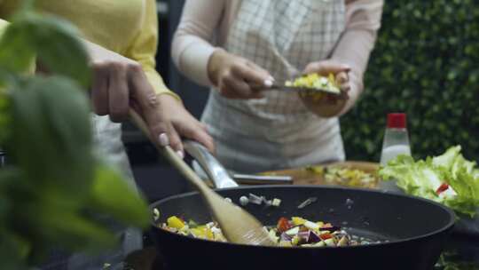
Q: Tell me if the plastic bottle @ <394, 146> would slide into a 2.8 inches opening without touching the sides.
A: Yep.
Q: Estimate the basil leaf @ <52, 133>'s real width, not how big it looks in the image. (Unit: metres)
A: About 0.044 metres across.
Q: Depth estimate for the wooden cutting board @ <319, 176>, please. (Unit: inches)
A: About 68.4 inches.
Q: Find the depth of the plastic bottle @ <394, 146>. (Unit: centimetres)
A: Looks like 158.1 centimetres.
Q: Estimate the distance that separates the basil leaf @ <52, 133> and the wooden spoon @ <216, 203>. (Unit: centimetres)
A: Somewhere around 41.3 centimetres.
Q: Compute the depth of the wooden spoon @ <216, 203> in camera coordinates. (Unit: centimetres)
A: Somewhere near 95.1 centimetres.
